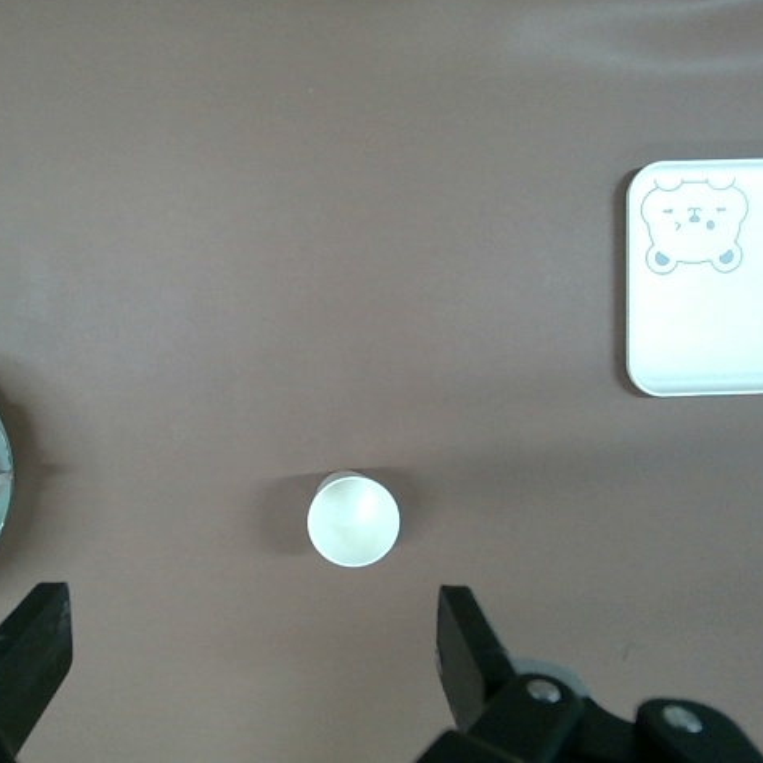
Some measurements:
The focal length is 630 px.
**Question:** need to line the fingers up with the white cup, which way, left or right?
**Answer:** Right for the white cup.

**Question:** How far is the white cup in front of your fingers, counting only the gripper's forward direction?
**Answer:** Roughly 35.2 cm.

